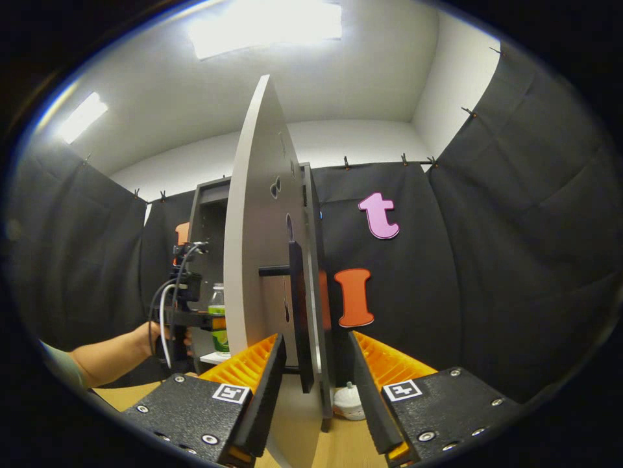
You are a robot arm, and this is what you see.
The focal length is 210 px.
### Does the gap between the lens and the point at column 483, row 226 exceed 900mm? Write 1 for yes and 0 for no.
0

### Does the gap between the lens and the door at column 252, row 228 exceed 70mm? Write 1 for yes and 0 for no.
1

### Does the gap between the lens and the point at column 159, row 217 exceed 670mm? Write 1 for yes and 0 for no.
1

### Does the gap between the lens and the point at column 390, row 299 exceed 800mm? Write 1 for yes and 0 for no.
0

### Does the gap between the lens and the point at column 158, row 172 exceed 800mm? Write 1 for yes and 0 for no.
1

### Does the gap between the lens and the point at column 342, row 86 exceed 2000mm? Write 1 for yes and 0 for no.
0

